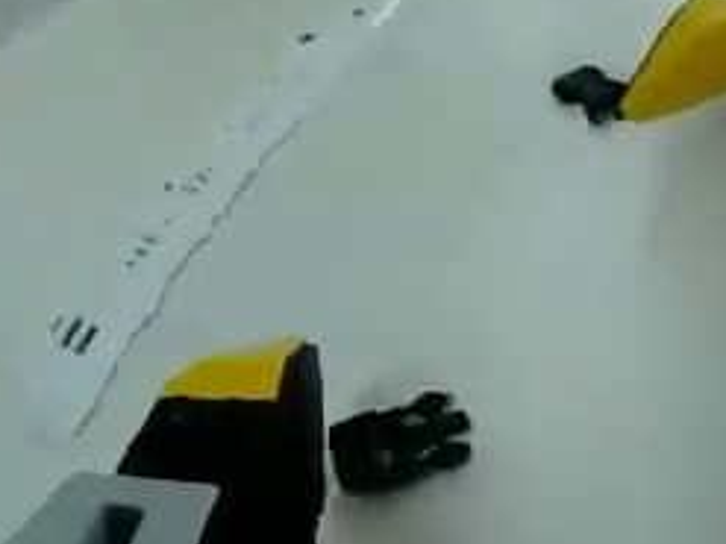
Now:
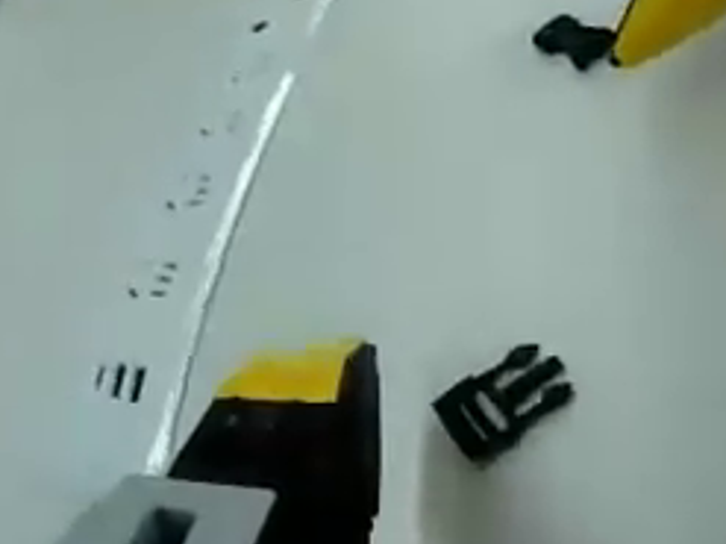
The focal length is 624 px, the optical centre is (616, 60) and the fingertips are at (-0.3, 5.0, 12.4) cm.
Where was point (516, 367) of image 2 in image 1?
[421, 414]
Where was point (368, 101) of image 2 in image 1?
[383, 122]
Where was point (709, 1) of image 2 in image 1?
out of view
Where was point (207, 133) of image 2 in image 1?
[229, 127]
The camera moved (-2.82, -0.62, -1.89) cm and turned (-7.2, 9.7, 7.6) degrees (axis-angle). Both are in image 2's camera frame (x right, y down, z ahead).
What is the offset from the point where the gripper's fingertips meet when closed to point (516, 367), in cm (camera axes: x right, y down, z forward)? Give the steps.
Same point in image 1: (421, 414)
Lens distortion: significant, but it mostly cancels in the depth
With the camera's turn undone = (421, 414) rotated by (7.2, -9.7, -7.6) degrees = (360, 364)
Shift in x = 360 - 516 = -156 px
Pixels from centre = 360 - 616 = -256 px
Depth = (focal length * move right - pixels from centre * move ahead) / shift = (624 * (-2.82) - (-256) * (-1.89)) / (-156) = (-1759.68 - 483.84) / (-156) = -2243.52 / (-156) = 14.4 cm
Right of the camera ~ -2.5 cm
Down from the camera ~ 7.8 cm
Offset = (right, down, depth) - fingertips = (-2.5, 7.8, 14.4) - (-0.3, 5.0, 12.4) = (-2.2, 2.8, 2.0) cm
Between the fingers? no
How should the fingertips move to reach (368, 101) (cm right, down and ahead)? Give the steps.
Same point in image 1: (383, 122)
Lens distortion: significant, but it mostly cancels in the depth
With the camera's turn undone = (383, 122) rotated by (7.2, -9.7, -7.6) degrees = (262, 85)
Shift in x = 262 - 368 = -106 px
Pixels from centre = 262 - 616 = -354 px
Depth = (focal length * move right - pixels from centre * move ahead) / shift = (624 * (-2.82) - (-354) * (-1.89)) / (-106) = (-1759.68 - 669.06) / (-106) = -2428.74 / (-106) = 22.9 cm
Right of the camera ~ -9.6 cm
Down from the camera ~ 1.6 cm
Offset = (right, down, depth) - fingertips = (-9.6, 1.6, 22.9) - (-0.3, 5.0, 12.4) = (-9.3, -3.4, 10.5) cm
Between the fingers? no
